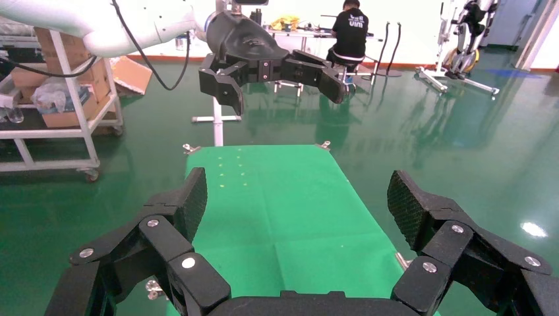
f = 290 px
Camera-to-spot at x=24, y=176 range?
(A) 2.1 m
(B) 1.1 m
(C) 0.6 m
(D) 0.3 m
A

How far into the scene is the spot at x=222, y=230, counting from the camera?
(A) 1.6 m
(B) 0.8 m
B

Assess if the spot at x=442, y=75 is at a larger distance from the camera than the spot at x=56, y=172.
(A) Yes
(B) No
A

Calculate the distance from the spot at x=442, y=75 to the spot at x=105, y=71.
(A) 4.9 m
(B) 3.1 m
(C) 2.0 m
A

